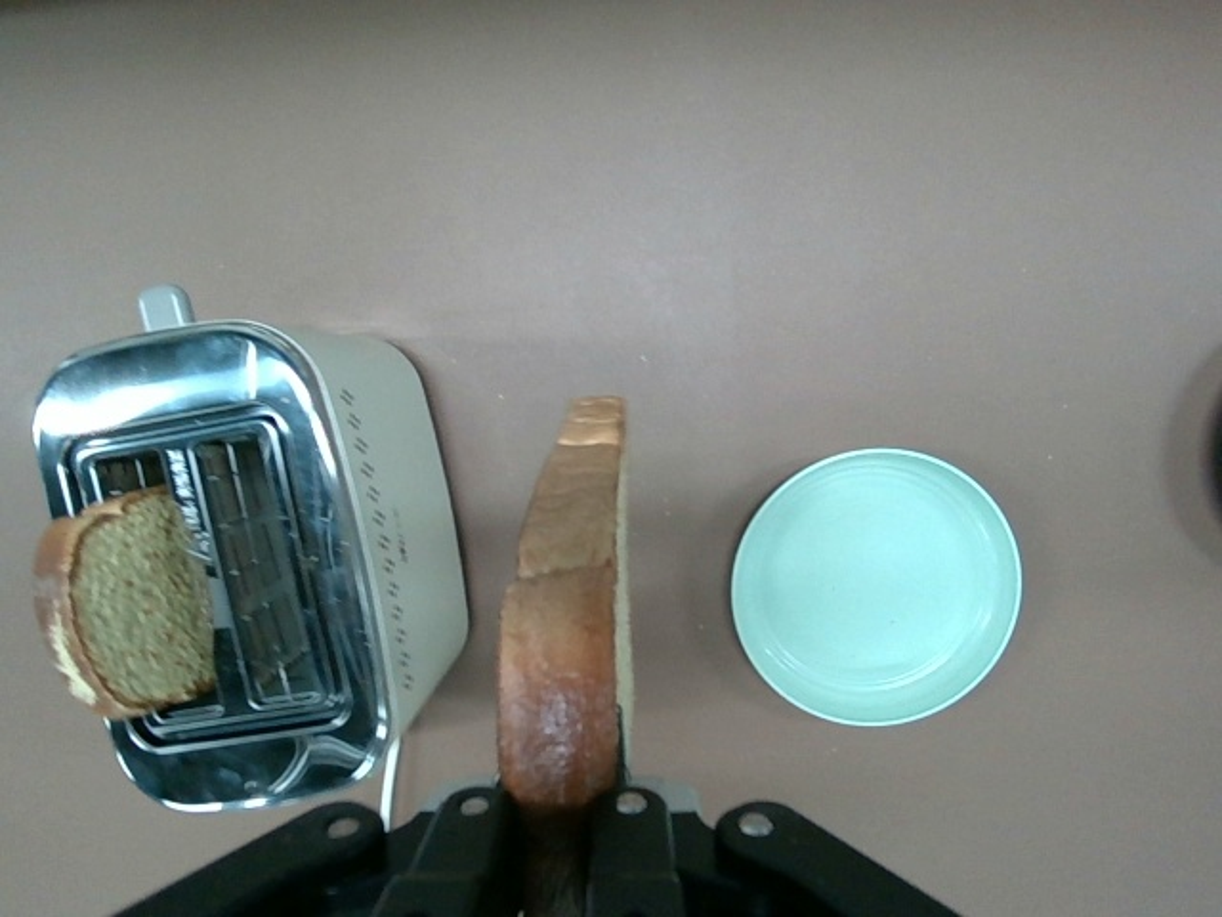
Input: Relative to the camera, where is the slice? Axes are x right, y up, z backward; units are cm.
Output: [-0.8, -2.6, -11.7]
